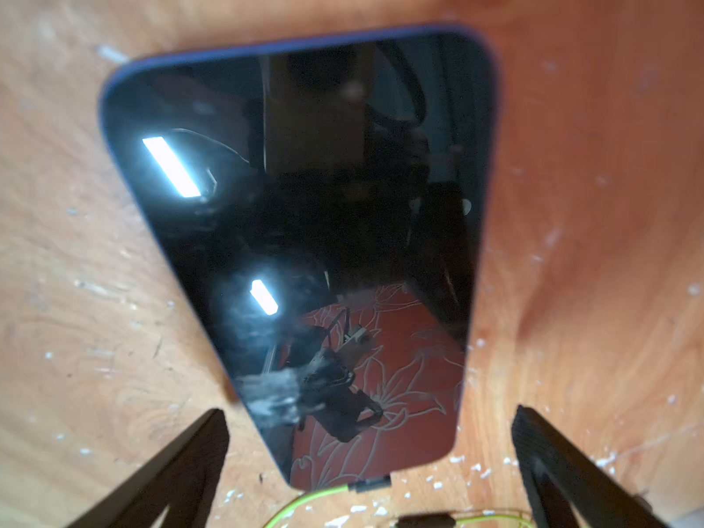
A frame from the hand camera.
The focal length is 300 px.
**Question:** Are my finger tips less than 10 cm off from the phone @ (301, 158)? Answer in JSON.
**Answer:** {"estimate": true}

